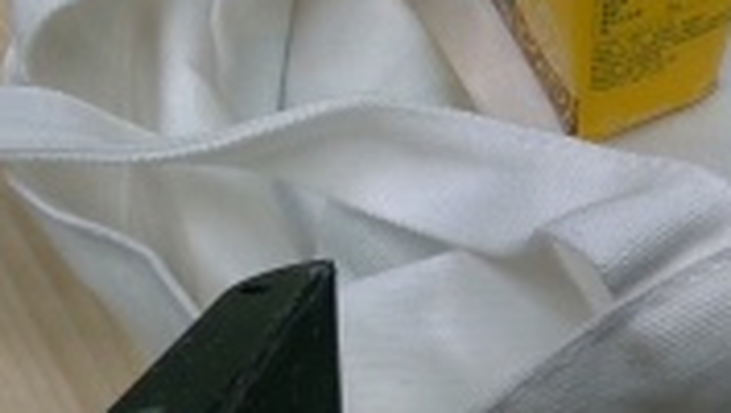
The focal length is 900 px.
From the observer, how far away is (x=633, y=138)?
0.22 meters

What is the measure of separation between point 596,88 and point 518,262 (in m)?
0.08

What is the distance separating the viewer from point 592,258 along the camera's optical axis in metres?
0.12

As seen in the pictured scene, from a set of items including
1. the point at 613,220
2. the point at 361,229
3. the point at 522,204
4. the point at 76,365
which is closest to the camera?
the point at 613,220

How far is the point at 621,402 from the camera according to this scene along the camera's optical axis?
0.395 feet

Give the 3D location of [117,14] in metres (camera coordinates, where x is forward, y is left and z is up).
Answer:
(0.195, 0.048, 0.038)

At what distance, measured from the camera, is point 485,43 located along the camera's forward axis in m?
0.24

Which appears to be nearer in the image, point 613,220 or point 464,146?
point 613,220

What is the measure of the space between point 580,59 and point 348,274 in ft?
0.23

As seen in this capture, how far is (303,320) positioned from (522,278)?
0.06 m

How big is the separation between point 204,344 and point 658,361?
0.213 ft

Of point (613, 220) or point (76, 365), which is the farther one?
point (76, 365)

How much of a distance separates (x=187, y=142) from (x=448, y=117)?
0.152 feet

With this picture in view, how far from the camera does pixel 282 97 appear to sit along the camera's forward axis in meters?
0.23

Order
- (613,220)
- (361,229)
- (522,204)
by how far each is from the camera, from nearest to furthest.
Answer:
1. (613,220)
2. (522,204)
3. (361,229)

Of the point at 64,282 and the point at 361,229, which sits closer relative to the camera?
the point at 361,229

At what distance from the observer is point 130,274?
17.7 centimetres

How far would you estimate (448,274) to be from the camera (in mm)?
150

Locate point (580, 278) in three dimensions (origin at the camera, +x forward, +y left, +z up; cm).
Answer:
(12.4, -3.0, -1.0)

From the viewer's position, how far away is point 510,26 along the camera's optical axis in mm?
243

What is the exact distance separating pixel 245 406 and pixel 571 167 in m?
0.08

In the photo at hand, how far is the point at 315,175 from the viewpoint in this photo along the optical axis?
0.561 feet

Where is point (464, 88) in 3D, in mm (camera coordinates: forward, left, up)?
(233, -26, 30)
